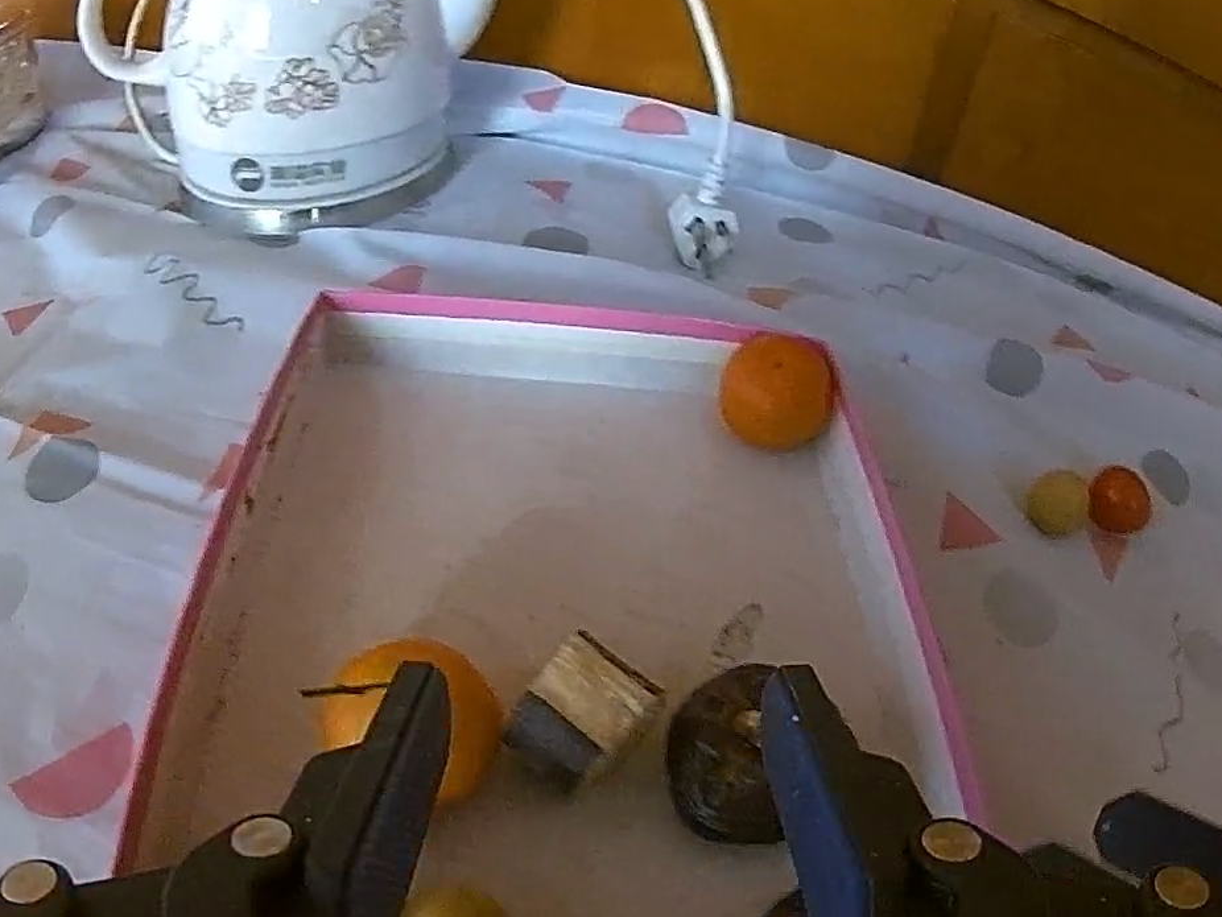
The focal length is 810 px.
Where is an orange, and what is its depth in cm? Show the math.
Position in the image: (773, 384)
Opposite edges: (777, 334), (777, 450)
Apparent span = 450 - 334 = 116 px
Actual span ≈ 3.9 cm
Distance = focal length * actual span / apparent span = 810 * 3.9 / 116 = 27.2 cm
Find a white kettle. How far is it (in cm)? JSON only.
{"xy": [318, 32], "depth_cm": 29.5}
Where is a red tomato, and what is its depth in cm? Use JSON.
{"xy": [1118, 496], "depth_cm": 28.6}
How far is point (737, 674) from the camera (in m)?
0.19
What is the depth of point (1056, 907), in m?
0.07
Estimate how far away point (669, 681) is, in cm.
21.2
